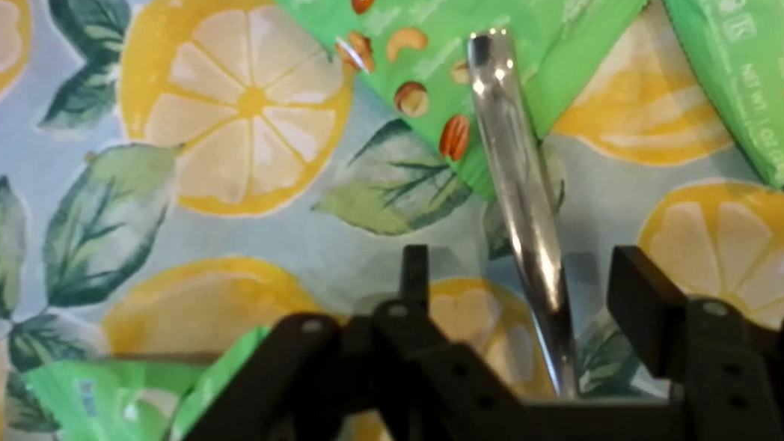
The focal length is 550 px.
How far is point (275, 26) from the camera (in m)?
0.18
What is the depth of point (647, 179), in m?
0.18
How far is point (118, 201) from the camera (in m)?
0.17
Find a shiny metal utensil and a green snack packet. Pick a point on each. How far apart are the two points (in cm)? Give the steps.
Shiny metal utensil: at (519, 177), depth ≈ 17.2 cm
Green snack packet: at (423, 23), depth ≈ 16.9 cm
Gap in the image plane ≈ 5.6 cm
Depth gap = 17.2 − 16.9 = 0.3 cm
Total distance = √(gap in the image plane² + depth gap²) = √(5.6² + 0.3²) = 5.6 cm
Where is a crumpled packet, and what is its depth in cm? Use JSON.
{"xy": [115, 401], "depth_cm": 14.4}
